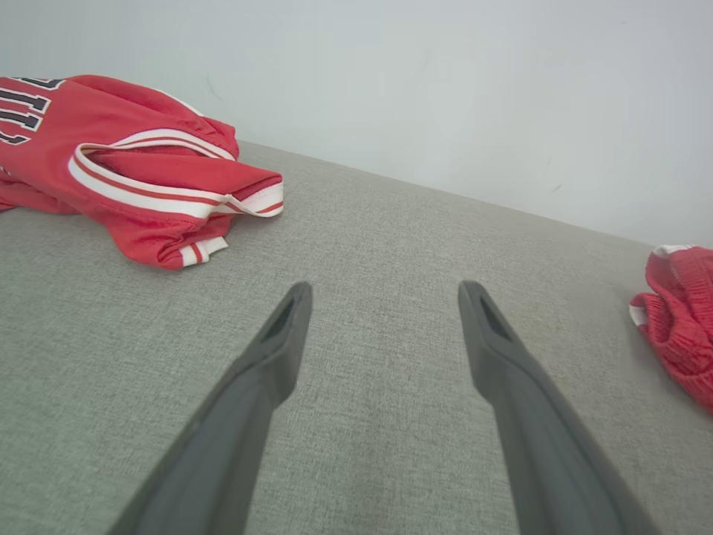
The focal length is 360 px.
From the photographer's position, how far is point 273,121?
0.616m

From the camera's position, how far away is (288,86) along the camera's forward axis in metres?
0.584

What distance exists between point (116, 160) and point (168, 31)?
452 mm

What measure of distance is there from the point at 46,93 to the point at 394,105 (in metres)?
0.432

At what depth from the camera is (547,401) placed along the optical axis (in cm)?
6.5

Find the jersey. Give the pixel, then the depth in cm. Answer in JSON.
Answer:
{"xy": [105, 156], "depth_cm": 25.2}

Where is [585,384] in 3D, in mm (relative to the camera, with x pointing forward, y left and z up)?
(213, -146, -75)

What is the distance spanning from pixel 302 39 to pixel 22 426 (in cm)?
57.1

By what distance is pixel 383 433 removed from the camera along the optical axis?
6.93 inches

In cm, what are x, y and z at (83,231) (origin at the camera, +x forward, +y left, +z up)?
(26.2, 19.3, 2.5)

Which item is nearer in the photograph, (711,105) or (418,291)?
(418,291)

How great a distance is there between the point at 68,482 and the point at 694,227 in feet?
2.787

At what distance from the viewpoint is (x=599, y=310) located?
27.4 centimetres

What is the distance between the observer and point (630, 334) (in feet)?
0.841

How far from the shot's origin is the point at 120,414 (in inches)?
6.62

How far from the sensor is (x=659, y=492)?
167 mm

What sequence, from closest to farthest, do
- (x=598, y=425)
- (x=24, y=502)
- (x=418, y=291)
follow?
(x=24, y=502), (x=598, y=425), (x=418, y=291)

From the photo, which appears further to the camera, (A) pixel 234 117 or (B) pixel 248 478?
(A) pixel 234 117
